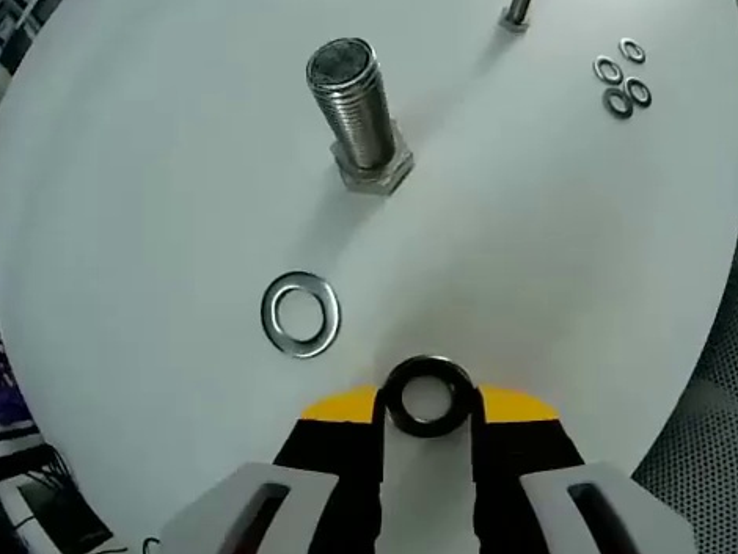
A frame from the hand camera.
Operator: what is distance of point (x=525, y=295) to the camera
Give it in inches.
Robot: Point (x=525, y=295) sits about 4.9 inches away.
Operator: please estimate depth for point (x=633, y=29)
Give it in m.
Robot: About 0.114 metres from the camera.
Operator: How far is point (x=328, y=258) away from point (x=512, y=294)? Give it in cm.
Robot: I get 7.7 centimetres.
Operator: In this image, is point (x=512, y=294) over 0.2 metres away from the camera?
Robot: No.
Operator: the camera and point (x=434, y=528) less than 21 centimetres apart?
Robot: Yes.
